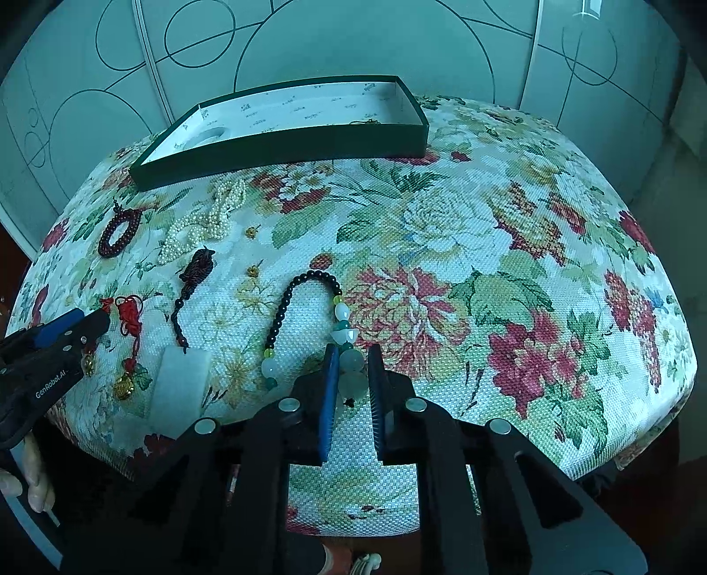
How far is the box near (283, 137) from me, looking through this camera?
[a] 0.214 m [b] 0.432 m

[a]

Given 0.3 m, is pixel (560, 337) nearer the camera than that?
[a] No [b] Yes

[b]

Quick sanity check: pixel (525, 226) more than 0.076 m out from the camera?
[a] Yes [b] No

[a]

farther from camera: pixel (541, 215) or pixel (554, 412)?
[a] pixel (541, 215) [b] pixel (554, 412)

[a]

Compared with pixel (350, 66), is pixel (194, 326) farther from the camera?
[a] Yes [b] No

[b]

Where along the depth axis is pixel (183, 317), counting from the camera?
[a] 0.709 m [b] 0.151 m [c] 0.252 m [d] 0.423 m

[b]

